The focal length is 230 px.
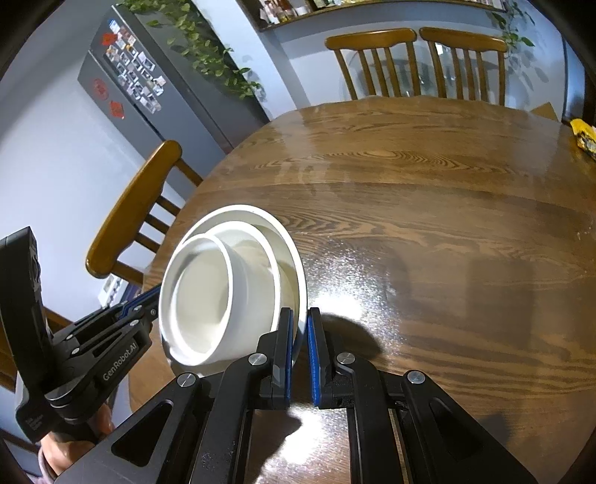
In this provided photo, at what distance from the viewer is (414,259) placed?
22.1 cm

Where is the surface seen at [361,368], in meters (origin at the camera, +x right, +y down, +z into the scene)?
(0.024, 0.041, 0.073)

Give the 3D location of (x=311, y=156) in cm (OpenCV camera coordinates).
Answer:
(2.7, -17.8, 39.0)

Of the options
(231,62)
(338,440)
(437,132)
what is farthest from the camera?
(231,62)

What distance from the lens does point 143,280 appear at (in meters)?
0.41

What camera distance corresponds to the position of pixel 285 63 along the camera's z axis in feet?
3.15

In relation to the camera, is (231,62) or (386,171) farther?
(231,62)

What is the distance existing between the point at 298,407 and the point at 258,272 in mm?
152

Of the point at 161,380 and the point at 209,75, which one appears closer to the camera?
the point at 161,380

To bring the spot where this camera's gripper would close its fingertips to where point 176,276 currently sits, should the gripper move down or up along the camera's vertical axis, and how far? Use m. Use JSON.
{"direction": "up", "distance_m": 0.020}

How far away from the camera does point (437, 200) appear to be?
0.24m

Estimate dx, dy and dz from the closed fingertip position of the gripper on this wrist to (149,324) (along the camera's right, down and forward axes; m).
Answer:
(-0.106, 0.014, 0.006)

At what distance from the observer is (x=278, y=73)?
950mm

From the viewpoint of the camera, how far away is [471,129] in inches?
10.85

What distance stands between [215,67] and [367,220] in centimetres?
117.0

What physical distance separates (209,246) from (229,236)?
0.02 metres

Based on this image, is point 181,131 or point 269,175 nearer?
point 269,175

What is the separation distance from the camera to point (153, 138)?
108.3 cm

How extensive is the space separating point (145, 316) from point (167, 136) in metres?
1.33

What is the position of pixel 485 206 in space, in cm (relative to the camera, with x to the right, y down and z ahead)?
(23.5, -5.9, 20.8)

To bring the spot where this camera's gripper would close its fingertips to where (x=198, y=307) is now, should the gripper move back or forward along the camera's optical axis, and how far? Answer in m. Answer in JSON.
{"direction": "forward", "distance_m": 0.029}

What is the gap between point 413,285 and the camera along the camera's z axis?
20.7 centimetres

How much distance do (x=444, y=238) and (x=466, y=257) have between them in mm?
34

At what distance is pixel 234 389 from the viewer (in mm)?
61

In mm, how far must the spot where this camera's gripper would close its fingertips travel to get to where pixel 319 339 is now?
37

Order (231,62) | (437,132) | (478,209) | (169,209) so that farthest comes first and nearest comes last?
(231,62) > (169,209) > (437,132) > (478,209)

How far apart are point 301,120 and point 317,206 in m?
0.31
